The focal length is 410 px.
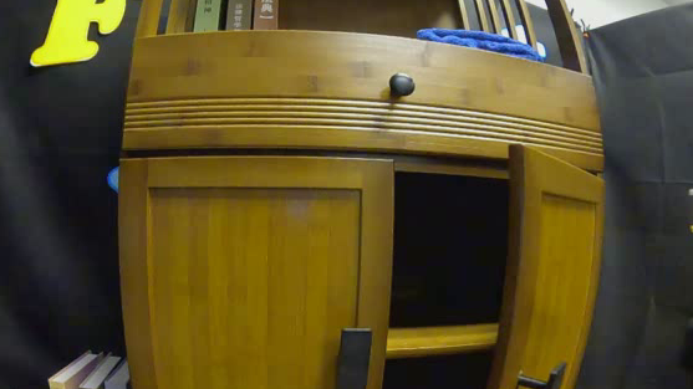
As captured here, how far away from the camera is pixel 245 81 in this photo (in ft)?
1.270

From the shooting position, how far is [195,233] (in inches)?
14.51

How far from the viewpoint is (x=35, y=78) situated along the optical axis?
2.285 feet

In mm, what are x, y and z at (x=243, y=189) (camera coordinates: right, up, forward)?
(-100, 7, 379)

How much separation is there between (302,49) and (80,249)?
0.694 meters

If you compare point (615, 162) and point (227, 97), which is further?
point (615, 162)

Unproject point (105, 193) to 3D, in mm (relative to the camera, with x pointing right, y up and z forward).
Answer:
(-514, 17, 744)

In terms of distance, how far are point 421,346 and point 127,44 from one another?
914 mm

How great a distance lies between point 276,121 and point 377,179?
0.394ft

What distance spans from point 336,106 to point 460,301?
0.425 metres

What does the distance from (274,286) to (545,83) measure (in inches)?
16.28

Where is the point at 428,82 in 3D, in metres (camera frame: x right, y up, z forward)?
(0.091, 0.139, 0.413)

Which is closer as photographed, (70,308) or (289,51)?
(289,51)

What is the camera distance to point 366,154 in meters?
0.405

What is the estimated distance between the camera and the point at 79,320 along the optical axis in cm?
70.8

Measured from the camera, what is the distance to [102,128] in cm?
74.5

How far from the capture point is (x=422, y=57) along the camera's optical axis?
416 mm

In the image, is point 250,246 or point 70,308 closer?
point 250,246

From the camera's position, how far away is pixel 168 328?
1.168 feet

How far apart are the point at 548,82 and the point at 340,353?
0.425 meters

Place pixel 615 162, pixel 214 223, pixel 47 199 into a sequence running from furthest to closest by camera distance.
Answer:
pixel 615 162
pixel 47 199
pixel 214 223

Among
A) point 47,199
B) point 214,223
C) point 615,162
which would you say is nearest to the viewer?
point 214,223

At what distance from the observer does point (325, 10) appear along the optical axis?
2.666ft
